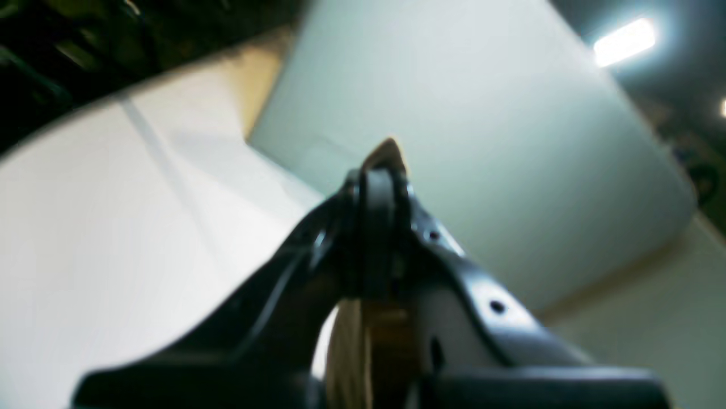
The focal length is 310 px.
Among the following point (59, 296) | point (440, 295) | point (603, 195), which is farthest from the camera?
point (603, 195)

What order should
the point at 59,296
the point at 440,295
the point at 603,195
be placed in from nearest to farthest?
1. the point at 440,295
2. the point at 59,296
3. the point at 603,195

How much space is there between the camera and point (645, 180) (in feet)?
1.849

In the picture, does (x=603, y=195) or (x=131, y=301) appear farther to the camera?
(x=603, y=195)

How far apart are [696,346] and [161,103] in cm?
107.8

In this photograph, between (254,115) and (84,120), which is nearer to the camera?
(84,120)

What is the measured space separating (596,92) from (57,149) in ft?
2.502

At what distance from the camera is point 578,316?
2.436 feet

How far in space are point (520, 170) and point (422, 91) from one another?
23.5cm

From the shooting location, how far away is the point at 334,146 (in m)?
0.575

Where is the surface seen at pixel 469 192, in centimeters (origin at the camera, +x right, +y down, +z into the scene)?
(19.6, -2.9, 60.0)

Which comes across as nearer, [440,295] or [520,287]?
[440,295]

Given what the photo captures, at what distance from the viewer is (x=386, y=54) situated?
489mm

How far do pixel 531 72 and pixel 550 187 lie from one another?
220mm

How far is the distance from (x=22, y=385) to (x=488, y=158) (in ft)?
2.076

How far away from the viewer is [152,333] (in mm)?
312

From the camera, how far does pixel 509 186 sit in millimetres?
587

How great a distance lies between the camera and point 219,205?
1.544ft

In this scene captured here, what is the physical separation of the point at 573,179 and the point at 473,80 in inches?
10.74

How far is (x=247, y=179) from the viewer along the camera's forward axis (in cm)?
54.6

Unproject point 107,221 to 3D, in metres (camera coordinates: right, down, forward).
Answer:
(-0.303, 0.016, 0.353)

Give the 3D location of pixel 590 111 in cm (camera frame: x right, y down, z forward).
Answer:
(36.7, -15.9, 50.8)

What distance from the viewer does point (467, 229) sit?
642 mm
